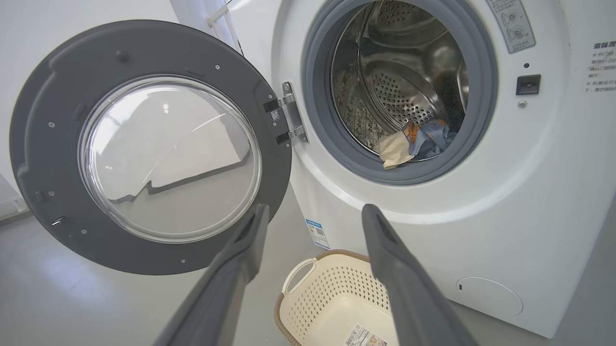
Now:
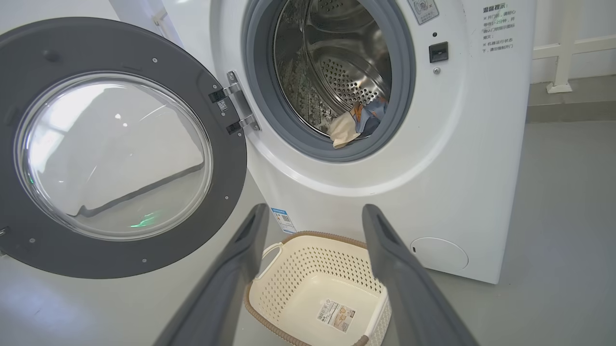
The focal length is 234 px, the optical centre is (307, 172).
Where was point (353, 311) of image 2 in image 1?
[385, 343]
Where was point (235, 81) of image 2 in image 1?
[289, 92]
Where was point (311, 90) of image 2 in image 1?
[359, 103]
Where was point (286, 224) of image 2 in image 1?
[319, 237]
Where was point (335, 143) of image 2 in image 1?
[386, 164]
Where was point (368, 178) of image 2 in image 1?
[419, 205]
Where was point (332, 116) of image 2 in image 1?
[378, 132]
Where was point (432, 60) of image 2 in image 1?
[519, 92]
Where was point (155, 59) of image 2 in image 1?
[217, 66]
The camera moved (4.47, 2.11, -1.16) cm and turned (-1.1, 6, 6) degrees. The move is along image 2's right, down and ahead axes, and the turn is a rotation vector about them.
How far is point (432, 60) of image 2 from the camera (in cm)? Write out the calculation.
In image 1: (519, 92)
Lens distortion: too large to triangulate
Estimated depth: about 28.7 cm
